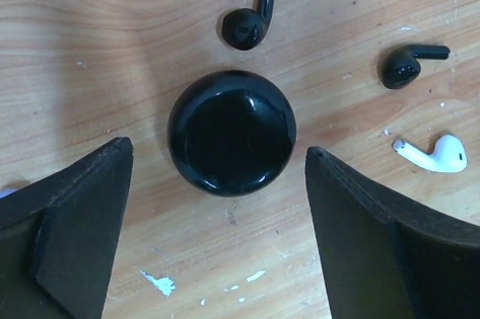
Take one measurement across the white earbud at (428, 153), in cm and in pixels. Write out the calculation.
Physical size ≈ 3.1 cm
Edges: (397, 153), (466, 153)
Size in pixels = 466 − 397 = 69 px
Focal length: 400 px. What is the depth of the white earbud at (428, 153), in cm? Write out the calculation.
Distance = focal length × physical size ÷ size in pixels = 400 × 3.1 ÷ 69 = 18.0 cm
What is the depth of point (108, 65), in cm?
15.1
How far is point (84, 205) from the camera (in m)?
0.102
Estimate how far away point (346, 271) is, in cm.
9.7
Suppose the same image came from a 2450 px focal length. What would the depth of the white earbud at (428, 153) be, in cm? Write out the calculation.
Distance = focal length × physical size ÷ size in pixels = 2450 × 3.1 ÷ 69 = 110.1 cm
